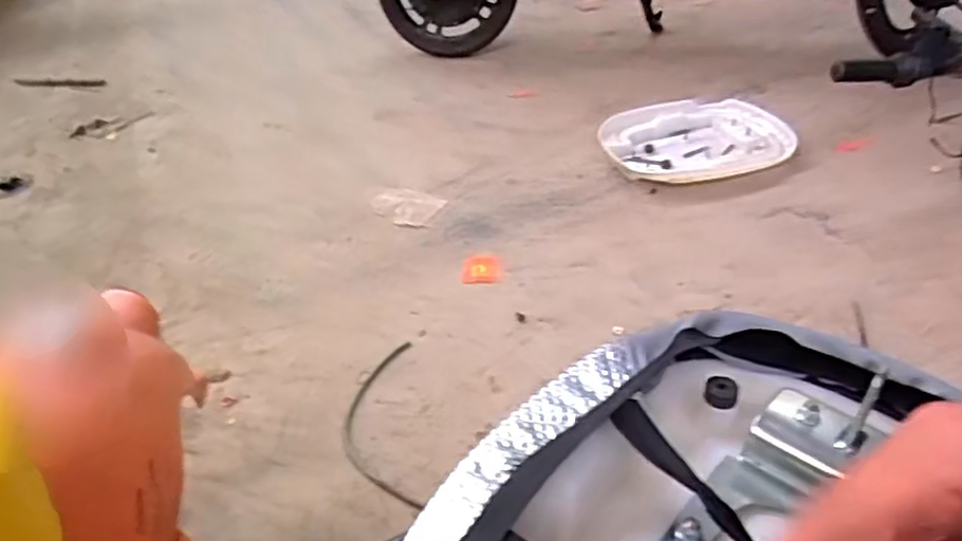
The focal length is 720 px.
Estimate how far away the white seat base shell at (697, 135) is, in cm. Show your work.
Endpoints: (606, 155), (791, 127)
Real size ≈ 37.3 cm
Apparent size = √((791 - 606)² + (155 - 127)²) = 187 px
Depth = focal length × real size / apparent size = 720 × 37.3 / 187 = 143.6 cm
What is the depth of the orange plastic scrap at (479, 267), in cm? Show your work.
Endpoints: (462, 269), (502, 269)
Real size ≈ 6.5 cm
Apparent size = 502 - 462 = 40 px
Depth = focal length × real size / apparent size = 720 × 6.5 / 40 = 117.0 cm
